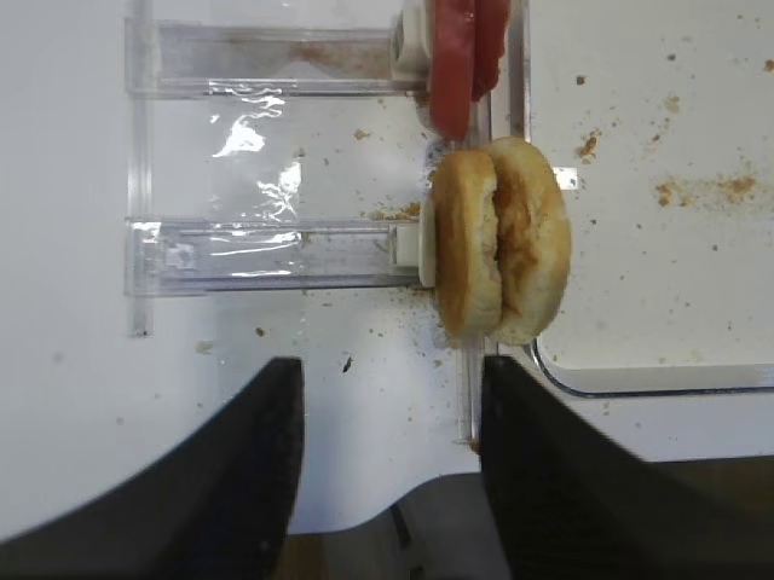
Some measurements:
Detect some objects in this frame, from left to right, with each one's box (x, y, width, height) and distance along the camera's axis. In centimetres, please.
bread bun: [432, 151, 70, 186], 23.4 cm
bread bun: [487, 137, 84, 209], 22.0 cm
white tray: [526, 0, 248, 396], 32.7 cm

